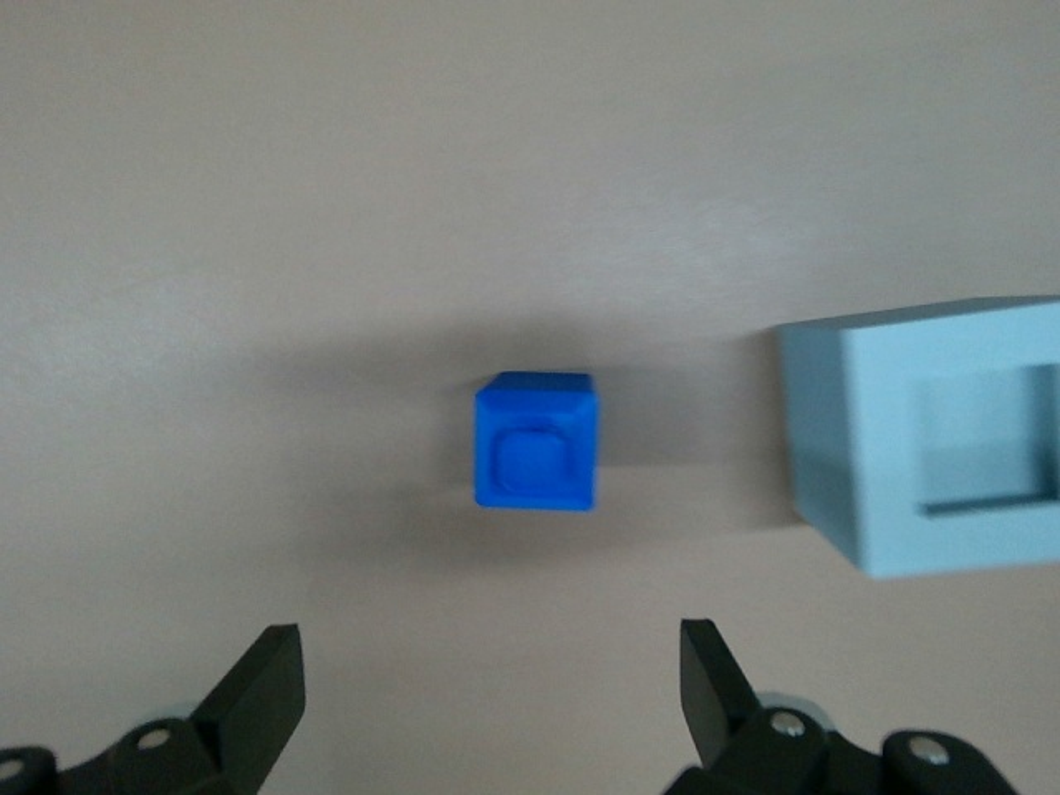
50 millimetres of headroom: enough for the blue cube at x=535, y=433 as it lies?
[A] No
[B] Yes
A
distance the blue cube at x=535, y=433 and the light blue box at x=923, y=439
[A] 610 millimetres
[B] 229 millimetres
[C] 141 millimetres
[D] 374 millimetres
C
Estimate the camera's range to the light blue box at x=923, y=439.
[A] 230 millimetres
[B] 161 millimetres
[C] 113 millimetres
A
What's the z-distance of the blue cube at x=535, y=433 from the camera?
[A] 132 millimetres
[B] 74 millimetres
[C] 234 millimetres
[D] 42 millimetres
C
